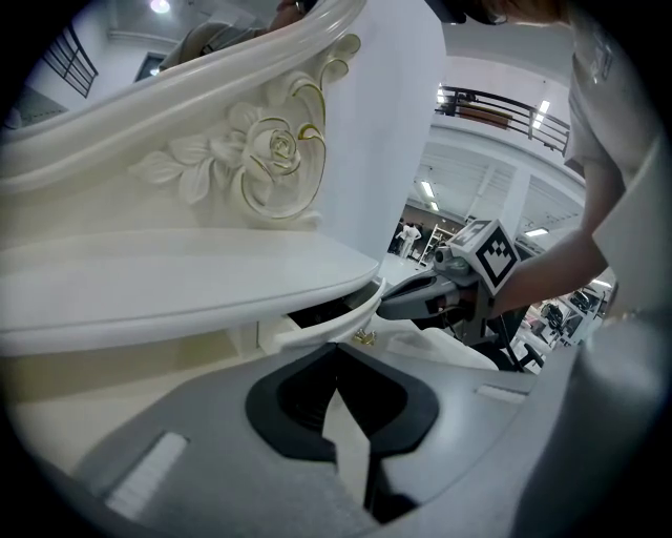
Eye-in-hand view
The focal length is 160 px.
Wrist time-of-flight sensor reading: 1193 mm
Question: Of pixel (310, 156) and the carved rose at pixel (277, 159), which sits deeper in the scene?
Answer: pixel (310, 156)

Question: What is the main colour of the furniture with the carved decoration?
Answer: The furniture is mainly cream or off-white.

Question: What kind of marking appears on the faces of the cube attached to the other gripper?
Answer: The cube's faces bear black-and-white square fiducial patterns.

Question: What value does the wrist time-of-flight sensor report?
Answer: The wrist time-of-flight sensor reports 1193 mm.

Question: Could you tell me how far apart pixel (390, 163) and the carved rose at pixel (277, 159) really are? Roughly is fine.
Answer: roughly 37cm

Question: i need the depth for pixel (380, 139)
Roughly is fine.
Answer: roughly 30cm

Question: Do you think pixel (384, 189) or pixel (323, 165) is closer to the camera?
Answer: pixel (323, 165)

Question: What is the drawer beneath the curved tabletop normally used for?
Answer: It is normally used for storing small items.

